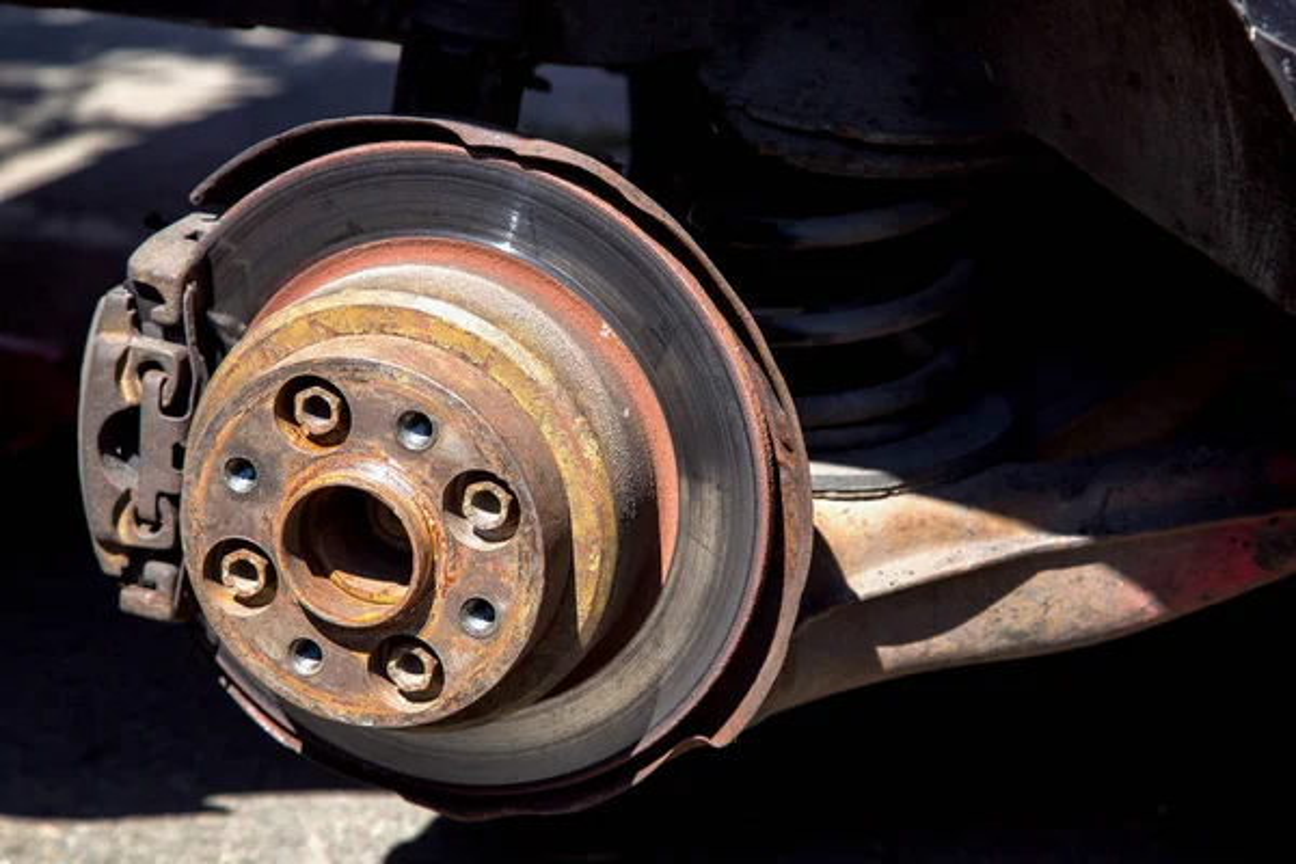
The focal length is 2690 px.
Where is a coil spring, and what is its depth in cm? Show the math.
Position in the image: (865, 318)
Opposite edges: (787, 180), (951, 474)
Apparent span = √((951 − 787)² + (474 − 180)²) = 337 px
Real span ≈ 15.9 cm
Depth = focal length × real span ÷ apparent span = 2690 × 15.9 ÷ 337 = 126.9 cm
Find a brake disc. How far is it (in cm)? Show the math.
Position in the image: (478, 465)
Opposite edges: (277, 141), (653, 763)
Apparent span = √((653 − 277)² + (763 − 141)²) = 727 px
Real span ≈ 31.0 cm
Depth = focal length × real span ÷ apparent span = 2690 × 31.0 ÷ 727 = 114.7 cm
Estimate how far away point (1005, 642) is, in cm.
123.6
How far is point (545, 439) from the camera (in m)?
1.11
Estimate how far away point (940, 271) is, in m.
1.28
